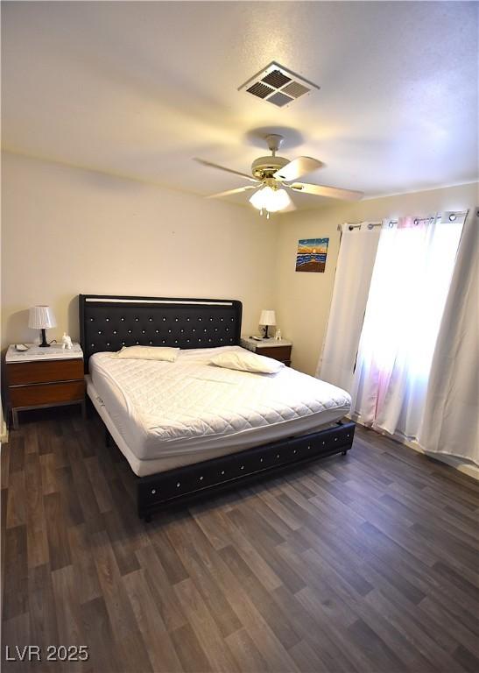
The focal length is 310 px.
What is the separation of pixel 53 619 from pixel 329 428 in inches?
84.8

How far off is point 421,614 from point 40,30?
3.16m

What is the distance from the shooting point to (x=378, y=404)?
3342 mm

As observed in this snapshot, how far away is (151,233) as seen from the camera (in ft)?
11.9

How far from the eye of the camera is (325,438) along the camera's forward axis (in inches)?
104

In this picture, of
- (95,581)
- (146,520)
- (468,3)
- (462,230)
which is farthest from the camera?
(462,230)

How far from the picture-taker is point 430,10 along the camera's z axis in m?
1.07

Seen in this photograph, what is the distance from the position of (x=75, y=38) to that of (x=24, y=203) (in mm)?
2104

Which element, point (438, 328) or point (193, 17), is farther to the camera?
point (438, 328)

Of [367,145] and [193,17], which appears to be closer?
[193,17]

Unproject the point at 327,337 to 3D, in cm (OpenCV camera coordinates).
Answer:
(108, 2, 384)

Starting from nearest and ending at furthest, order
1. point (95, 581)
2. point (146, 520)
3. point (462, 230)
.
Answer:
point (95, 581)
point (146, 520)
point (462, 230)

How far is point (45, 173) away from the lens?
2992 millimetres

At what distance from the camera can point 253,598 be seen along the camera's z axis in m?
1.52

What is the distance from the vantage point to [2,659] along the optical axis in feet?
3.93

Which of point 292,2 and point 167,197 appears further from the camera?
point 167,197

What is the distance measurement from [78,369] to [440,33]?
130 inches

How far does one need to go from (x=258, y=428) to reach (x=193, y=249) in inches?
99.8

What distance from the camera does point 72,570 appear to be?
158 cm

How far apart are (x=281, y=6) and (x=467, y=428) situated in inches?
123

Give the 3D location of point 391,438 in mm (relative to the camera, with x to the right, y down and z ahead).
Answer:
(1592, 1066, 3248)

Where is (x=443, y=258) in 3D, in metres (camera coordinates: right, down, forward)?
(1.85, -0.70, 2.82)

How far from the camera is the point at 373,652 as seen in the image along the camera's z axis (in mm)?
1349
